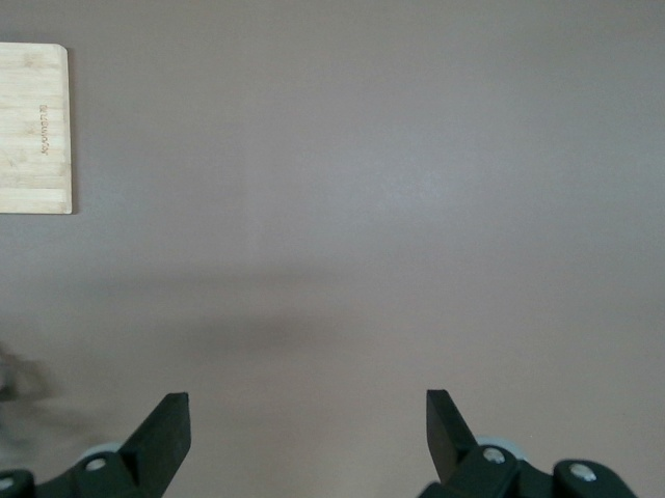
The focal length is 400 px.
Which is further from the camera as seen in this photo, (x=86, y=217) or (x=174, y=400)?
(x=86, y=217)

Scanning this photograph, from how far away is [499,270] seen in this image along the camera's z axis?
0.604m

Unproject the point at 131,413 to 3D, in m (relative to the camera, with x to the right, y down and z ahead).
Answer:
(-0.317, 0.254, 0.620)

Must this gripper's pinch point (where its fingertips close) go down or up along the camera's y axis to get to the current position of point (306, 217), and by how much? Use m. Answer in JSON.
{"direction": "up", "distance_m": 0.109}

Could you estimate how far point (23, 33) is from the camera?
573mm

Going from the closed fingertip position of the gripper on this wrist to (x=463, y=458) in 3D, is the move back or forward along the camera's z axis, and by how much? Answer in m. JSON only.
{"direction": "back", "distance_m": 0.053}

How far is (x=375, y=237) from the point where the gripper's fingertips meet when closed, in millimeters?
449

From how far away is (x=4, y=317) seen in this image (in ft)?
1.990

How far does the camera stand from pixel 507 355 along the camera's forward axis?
0.614 metres

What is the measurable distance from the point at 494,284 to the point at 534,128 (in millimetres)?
239

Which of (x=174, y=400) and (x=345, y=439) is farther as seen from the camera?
(x=345, y=439)

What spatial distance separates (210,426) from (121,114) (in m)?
0.491

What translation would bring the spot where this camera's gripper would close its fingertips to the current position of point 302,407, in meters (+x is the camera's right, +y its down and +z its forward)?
(-0.039, 0.183, 0.456)

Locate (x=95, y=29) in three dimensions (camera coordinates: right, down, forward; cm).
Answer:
(-34.6, -31.9, 57.4)

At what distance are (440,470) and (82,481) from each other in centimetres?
10.1

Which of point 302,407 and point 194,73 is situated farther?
point 302,407

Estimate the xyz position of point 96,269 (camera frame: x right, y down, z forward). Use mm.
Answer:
(-360, 28, 602)

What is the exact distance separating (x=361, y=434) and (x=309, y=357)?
14.7 cm

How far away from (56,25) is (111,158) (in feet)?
0.661

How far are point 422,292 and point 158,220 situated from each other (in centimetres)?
40.9

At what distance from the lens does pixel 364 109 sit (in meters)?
0.585

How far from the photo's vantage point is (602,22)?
576 millimetres

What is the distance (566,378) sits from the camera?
0.617m

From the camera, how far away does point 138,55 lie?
57.7 centimetres

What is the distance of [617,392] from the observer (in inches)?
24.38
